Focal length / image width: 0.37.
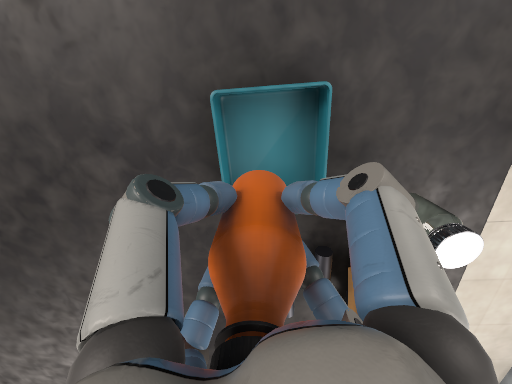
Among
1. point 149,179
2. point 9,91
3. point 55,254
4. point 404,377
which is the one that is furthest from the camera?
point 55,254

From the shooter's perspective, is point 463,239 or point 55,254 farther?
point 55,254

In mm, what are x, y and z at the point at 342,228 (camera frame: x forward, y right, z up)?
(382, 162, -68)

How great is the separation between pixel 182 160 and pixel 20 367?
2.732 feet

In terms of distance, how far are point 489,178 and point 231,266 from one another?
1.541 ft

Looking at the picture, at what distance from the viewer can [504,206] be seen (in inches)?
49.39

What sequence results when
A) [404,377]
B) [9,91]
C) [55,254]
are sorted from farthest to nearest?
[55,254] > [9,91] > [404,377]

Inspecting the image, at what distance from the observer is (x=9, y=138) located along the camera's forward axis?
0.328 m

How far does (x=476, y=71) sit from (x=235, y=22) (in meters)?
0.331

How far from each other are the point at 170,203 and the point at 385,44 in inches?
13.42

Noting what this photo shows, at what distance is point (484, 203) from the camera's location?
356 millimetres

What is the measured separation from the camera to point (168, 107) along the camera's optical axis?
30.5cm

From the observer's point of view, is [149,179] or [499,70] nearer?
[149,179]

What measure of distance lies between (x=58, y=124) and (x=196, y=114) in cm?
21.8

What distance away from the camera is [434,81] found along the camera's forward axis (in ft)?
0.932

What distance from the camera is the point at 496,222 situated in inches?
51.18

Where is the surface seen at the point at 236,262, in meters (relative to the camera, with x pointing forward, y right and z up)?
(0.093, -0.009, -0.032)

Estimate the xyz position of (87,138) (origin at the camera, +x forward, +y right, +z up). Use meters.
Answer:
(0.325, -0.268, 0.085)

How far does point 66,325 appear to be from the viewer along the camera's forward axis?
1.680ft

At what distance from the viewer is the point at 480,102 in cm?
29.3

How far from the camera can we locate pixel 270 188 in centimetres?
14.9

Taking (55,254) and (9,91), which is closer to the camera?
(9,91)

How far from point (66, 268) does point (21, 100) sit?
0.332 metres
